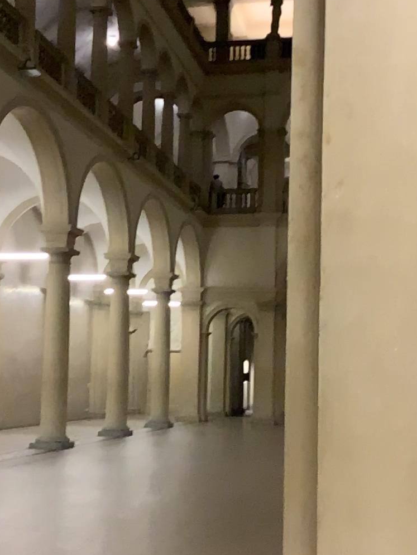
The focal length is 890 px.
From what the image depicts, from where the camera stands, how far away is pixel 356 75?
4.30 meters

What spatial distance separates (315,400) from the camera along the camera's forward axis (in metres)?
4.16

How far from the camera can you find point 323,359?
164 inches

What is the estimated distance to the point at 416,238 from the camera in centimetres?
413

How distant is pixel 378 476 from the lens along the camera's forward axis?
404cm

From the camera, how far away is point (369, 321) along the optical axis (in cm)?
414

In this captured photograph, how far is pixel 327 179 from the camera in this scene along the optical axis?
427 centimetres

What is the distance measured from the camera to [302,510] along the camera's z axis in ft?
13.5

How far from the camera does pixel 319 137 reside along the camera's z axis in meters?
4.32
